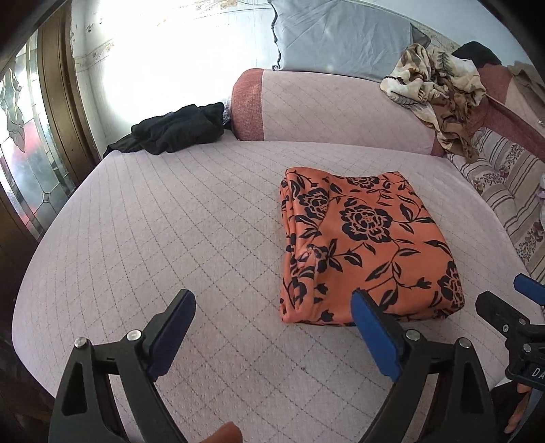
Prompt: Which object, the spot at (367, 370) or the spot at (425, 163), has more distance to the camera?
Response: I think the spot at (425, 163).

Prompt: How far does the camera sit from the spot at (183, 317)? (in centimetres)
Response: 9.1 centimetres from the camera.

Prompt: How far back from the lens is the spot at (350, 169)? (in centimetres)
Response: About 46.2 centimetres.

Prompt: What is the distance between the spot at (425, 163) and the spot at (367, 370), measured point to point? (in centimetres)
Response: It's about 62.8 centimetres.

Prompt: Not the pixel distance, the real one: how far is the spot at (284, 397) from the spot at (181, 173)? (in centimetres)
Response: ~50.2 centimetres

